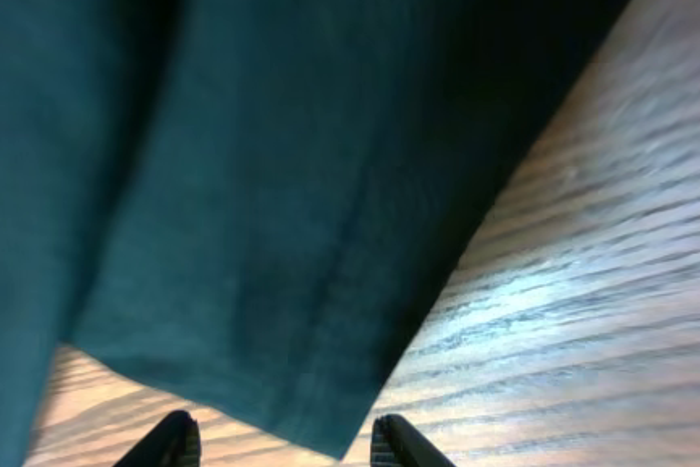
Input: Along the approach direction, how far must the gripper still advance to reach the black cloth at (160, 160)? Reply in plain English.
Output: Moving straight along its axis, the tool tip reaches the level of the black cloth at (160, 160) after 0.019 m.
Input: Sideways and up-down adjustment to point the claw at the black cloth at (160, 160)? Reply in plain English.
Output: The planar move that aligns the end effector with the black cloth at (160, 160) is 0.022 m left and 0.047 m up.
